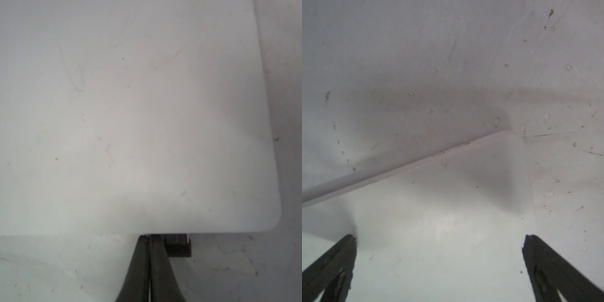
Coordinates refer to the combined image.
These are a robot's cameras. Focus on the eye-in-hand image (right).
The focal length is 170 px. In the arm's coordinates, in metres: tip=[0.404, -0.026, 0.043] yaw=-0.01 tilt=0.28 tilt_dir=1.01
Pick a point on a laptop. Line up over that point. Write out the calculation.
Laptop: pixel (440, 222)
Going straight down, the gripper lands at: (438, 221)
Gap right in the picture ≈ 0.001 m
Gap up in the picture ≈ -0.001 m
Picture right, in the arm's axes = (cos(yaw), sin(yaw)) = (cos(-0.01), sin(-0.01)) = (1.000, -0.010)
Picture up, in the arm's axes = (-sin(yaw), cos(yaw)) = (0.010, 1.000)
Move = gap right × picture right + gap up × picture up = 0.001 × (1.000, -0.010) + (-0.001) × (0.010, 1.000) = (0.001, -0.001) m
Goal = tip + move = (0.404, -0.026) + (0.001, -0.001) = (0.405, -0.027) m
Distance to move = √(0.001² + (-0.001)²) = 0.001 m
Lined up before moving (within 0.02 m)? 0.001 < 0.02, so yes
